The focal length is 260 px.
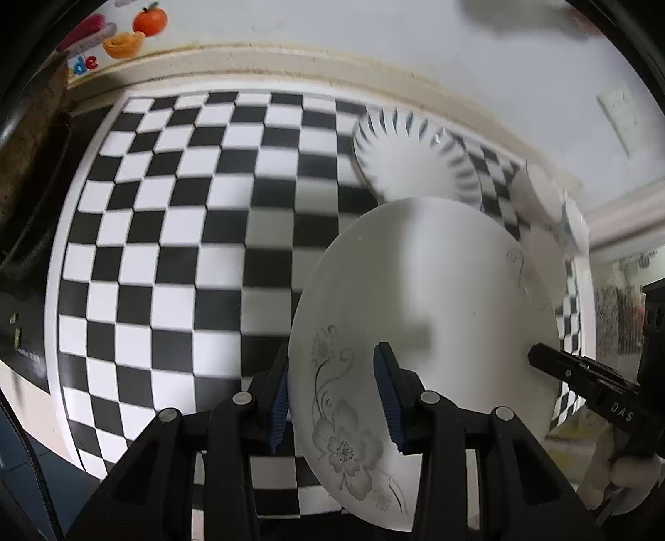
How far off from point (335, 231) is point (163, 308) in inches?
6.87

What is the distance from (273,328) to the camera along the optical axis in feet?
0.690

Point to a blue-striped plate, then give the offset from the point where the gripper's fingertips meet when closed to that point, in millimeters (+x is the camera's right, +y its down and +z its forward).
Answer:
(415,158), offset (104, -194, 157)

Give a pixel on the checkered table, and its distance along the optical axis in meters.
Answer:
(174, 249), 0.199 meters

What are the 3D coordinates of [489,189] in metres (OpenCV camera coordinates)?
(0.236, -0.142, 0.318)

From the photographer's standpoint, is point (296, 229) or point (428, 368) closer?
point (428, 368)

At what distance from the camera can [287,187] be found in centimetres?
23.7

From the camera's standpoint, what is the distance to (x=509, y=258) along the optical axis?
157mm

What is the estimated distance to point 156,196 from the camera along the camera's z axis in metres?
0.201

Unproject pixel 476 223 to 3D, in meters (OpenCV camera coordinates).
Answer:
(0.097, -0.041, 0.151)

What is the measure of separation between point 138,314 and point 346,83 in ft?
1.278

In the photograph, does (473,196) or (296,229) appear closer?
(296,229)

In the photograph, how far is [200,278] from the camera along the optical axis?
7.93 inches

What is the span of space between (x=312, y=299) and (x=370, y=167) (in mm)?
209

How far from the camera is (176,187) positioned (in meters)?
0.208

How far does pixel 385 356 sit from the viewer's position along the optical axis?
0.102m

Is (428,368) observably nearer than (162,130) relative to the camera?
Yes

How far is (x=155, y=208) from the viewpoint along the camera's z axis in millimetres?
199

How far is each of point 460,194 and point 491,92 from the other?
0.707ft
